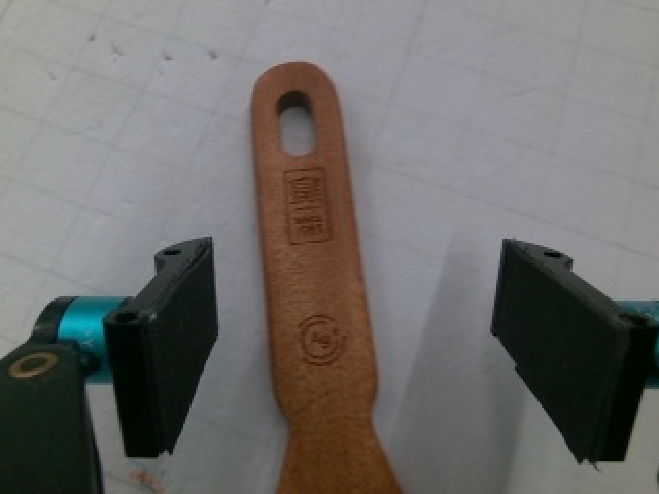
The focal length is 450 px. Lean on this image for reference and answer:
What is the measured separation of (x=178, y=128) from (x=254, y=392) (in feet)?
0.254

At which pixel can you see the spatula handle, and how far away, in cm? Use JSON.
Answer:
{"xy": [316, 270], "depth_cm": 11.1}

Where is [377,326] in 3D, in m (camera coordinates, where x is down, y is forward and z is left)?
(0.021, 0.116, -0.012)

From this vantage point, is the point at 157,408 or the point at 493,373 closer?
the point at 157,408

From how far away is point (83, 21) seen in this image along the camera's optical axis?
137 mm

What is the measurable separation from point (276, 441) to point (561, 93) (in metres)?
0.126

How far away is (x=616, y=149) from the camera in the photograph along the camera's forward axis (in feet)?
0.427

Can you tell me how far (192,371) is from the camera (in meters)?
0.081

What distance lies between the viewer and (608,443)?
0.221ft

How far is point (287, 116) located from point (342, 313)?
0.199 ft

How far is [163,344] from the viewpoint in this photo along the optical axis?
0.069 m

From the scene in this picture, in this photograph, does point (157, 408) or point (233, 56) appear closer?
point (157, 408)

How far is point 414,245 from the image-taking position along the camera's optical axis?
122mm

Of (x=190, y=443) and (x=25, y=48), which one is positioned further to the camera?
(x=25, y=48)

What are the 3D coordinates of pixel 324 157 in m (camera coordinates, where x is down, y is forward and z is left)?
(-0.024, 0.119, 0.001)

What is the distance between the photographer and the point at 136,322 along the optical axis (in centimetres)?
6.4

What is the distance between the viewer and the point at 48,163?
125mm

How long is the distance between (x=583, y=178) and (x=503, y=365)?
0.190 feet
